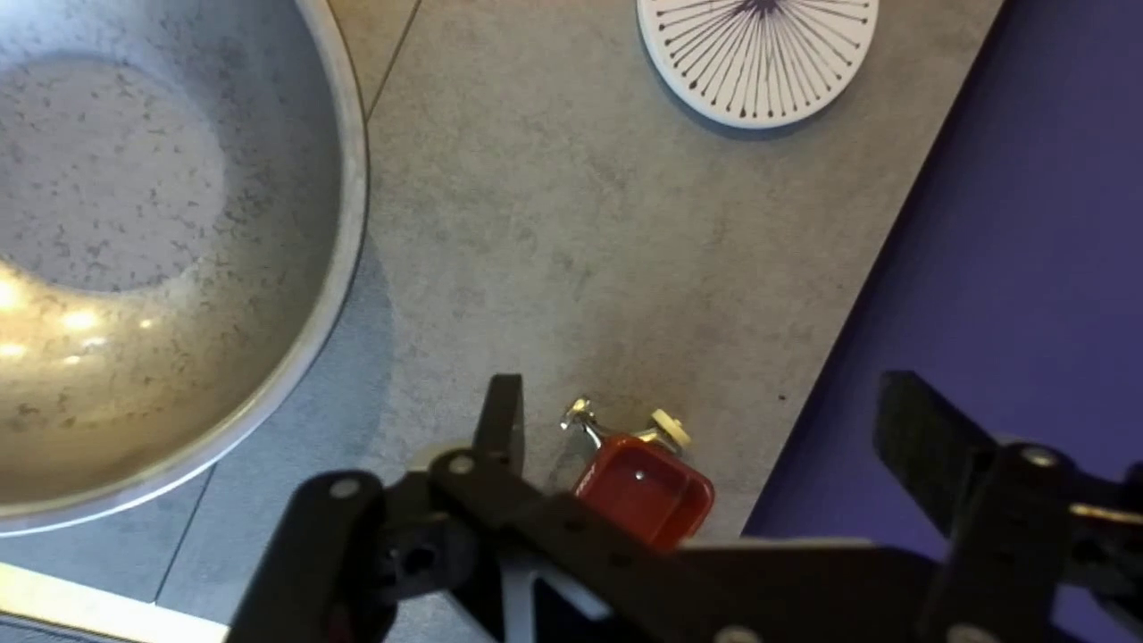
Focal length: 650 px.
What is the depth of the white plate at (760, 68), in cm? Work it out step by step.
Physical span ≈ 8.9 cm
Edges: (654, 65), (861, 65)
Span in the image = 861 - 654 = 207 px
Depth = focal length * physical span / span in the image = 650 * 8.9 / 207 = 27.9 cm
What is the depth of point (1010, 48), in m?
0.293
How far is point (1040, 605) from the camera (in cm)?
7.4
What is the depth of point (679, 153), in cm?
27.5
